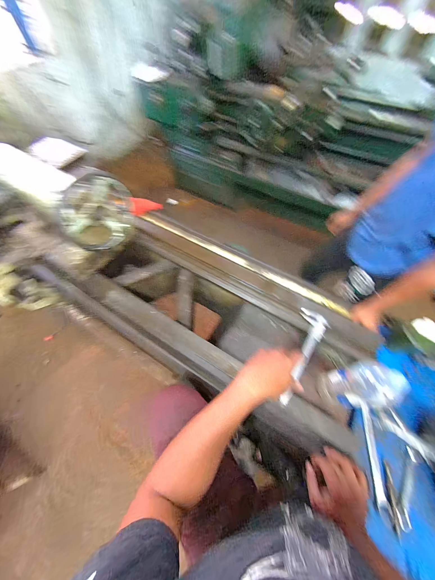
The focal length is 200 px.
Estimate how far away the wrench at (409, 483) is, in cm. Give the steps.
Edge pixels: (412, 448), (402, 531)
Physical span parallel to the image plane ≈ 22.8 cm
Apparent span = sqrt((412 - 402)^2 + (531 - 448)^2) = 84 px
Depth = focal length * physical span / apparent span = 200 * 22.8 / 84 = 54.3 cm
